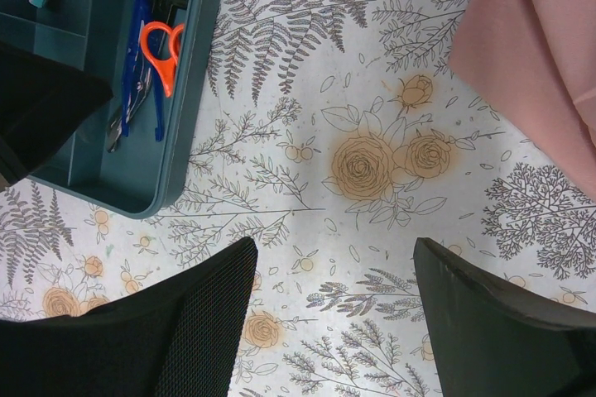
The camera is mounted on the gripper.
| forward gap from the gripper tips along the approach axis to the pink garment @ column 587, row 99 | 6.3 centimetres |
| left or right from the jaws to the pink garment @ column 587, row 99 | right |
